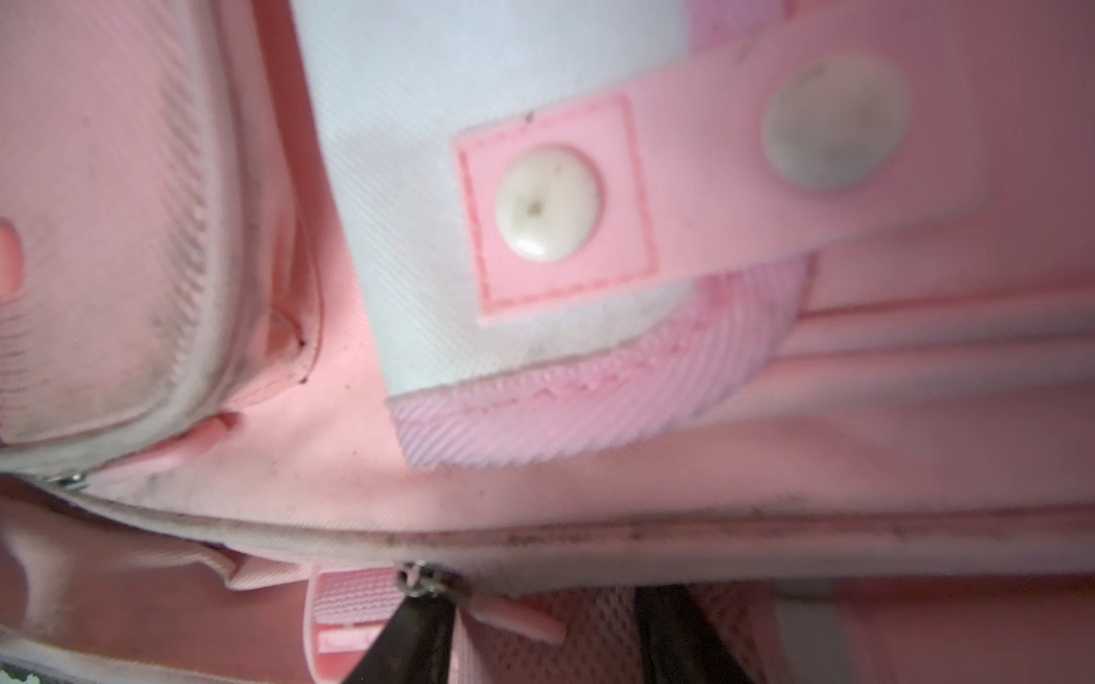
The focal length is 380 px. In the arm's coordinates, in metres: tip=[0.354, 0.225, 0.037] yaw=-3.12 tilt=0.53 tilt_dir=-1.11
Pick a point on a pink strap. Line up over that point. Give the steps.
Pink strap: at (701, 212)
Going straight down, the gripper lands at: (538, 574)
Error right in the image ≈ 0.031 m
Error up in the image ≈ 0.066 m
Image right, in the arm's axes = (cos(yaw), sin(yaw)) = (cos(-3.12), sin(-3.12)) = (-1.000, -0.022)
Image up, in the arm's axes = (-sin(yaw), cos(yaw)) = (0.022, -1.000)
Move = error right × image right + error up × image up = 0.031 × (-1.000, -0.022) + 0.066 × (0.022, -1.000) = (-0.030, -0.067) m
Goal = tip + move = (0.354, 0.225) + (-0.030, -0.067) = (0.324, 0.158) m
Length of the move = √((-0.030)² + (-0.067)²) = 0.073 m
Lined up before the move (within 0.02 m)? 0.073 ≥ 0.02, so no
